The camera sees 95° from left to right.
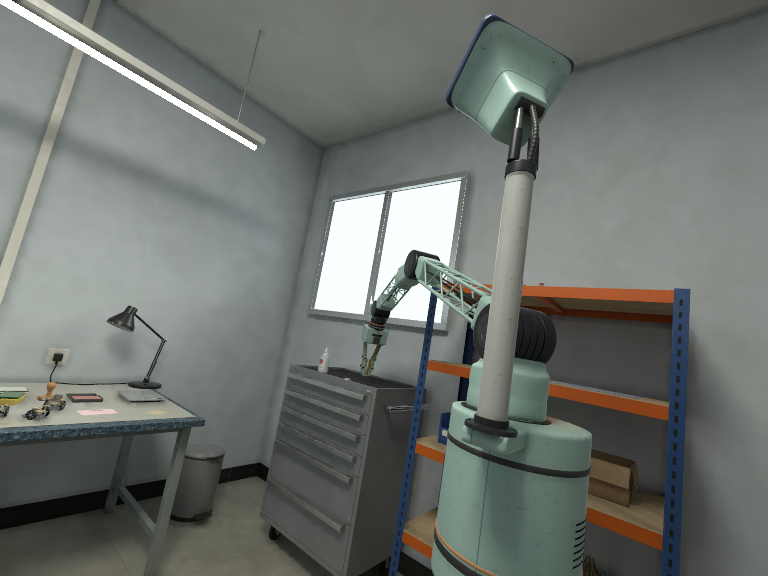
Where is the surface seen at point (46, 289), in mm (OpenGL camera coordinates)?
(-1725, -8, -1810)

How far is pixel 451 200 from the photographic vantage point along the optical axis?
2221mm

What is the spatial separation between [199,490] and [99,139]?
2.060m

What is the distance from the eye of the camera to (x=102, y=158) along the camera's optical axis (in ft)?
6.454

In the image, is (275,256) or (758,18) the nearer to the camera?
(758,18)

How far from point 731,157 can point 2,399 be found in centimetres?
305.6

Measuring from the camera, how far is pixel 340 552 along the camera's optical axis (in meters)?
1.603

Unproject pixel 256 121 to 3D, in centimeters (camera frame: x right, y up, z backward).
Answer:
(-96.2, 125.7, -267.3)

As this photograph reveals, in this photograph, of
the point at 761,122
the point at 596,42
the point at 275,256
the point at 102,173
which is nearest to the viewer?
the point at 761,122

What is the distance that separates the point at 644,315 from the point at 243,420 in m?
2.618

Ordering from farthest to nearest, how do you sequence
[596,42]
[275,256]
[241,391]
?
1. [275,256]
2. [241,391]
3. [596,42]

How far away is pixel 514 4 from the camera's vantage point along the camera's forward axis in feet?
5.330

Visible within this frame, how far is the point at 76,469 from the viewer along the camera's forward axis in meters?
1.929

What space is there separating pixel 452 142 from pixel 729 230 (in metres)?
1.491

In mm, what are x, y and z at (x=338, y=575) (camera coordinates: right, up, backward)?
(-203, -1285, -1583)

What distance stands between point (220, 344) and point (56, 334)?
2.890 feet

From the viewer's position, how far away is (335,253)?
109.79 inches

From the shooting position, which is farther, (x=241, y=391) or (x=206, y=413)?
(x=241, y=391)

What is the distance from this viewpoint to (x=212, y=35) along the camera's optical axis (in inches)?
82.97

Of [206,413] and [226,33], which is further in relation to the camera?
[206,413]

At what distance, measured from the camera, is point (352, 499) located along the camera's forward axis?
5.335 feet

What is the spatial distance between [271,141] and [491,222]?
1.846 meters

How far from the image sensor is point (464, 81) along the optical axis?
0.765m
